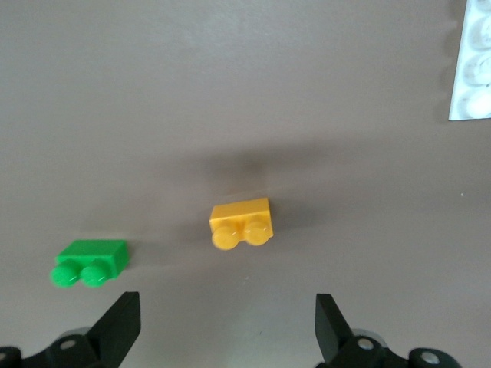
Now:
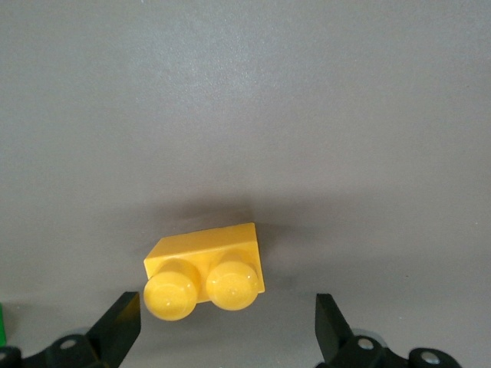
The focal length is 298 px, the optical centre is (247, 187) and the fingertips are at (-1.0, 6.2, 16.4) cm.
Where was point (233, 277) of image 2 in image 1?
[256, 230]
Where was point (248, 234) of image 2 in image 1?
[264, 206]
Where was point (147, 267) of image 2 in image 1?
[211, 224]
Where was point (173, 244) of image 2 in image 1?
[222, 211]
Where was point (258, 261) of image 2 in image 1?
[270, 221]
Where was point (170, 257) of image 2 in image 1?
[223, 218]
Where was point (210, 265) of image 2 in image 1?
[245, 223]
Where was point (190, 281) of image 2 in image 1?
[235, 231]
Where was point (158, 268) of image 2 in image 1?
[217, 225]
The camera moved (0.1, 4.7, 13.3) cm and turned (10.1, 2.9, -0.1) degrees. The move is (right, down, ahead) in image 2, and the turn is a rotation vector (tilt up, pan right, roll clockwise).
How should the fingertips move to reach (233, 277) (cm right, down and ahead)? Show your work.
In image 1: (256, 230)
Lens distortion: small
With the camera's turn undone = (256, 230) rotated by (-10.1, -2.9, 0.1) degrees = (241, 286)
Shift in y = 286 − 277 = 9 px, too small to triangulate
Depth ≈ 14.7 cm
Right of the camera = (x − centre x) × depth ÷ focal length = (233 − 247) × 14.7 ÷ 298 = -0.7 cm
Down from the camera = (y − centre y) × depth ÷ focal length = (277 − 187) × 14.7 ÷ 298 = 4.4 cm
From the fingertips = (right, down, depth) − fingertips = (-0.7, 4.4, 14.7) − (-1.0, 6.2, 16.4) = (0.3, -1.8, -1.7) cm
Would closing now pinch that exact spot? no
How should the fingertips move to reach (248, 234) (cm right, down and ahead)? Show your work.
In image 1: (264, 206)
Lens distortion: small
With the camera's turn undone = (264, 206) rotated by (-10.1, -2.9, 0.1) degrees = (249, 260)
Shift in y = 260 − 234 = 26 px
Pixels from centre = 260 − 187 = 73 px
Depth = (focal length × move down − pixels from centre × move ahead) ÷ shift = (298 × 4.7 − 73 × 13.3) ÷ 26 = (1400.6 − 970.9) ÷ 26 = 429.7 ÷ 26 = 16.5 cm
Right of the camera = (x − centre x) × depth ÷ focal length = (248 − 247) × 16.5 ÷ 298 = 0.1 cm
Down from the camera = (y − centre y) × depth ÷ focal length = (234 − 187) × 16.5 ÷ 298 = 2.6 cm
From the fingertips = (right, down, depth) − fingertips = (0.1, 2.6, 16.5) − (-1.0, 6.2, 16.4) = (1.1, -3.6, 0.1) cm
Would closing now pinch that exact spot? no
